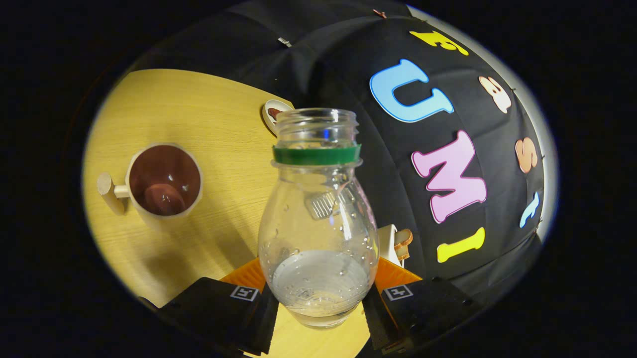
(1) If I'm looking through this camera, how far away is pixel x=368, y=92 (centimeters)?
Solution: Looks like 56.0 cm.
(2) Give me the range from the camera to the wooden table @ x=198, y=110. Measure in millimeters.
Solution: 281 mm from the camera.
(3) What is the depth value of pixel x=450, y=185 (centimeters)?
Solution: That's 50.1 cm.
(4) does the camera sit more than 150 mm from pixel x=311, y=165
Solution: Nope
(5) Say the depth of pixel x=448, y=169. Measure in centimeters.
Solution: It's about 49.4 cm away.
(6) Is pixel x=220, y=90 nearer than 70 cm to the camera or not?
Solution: Yep
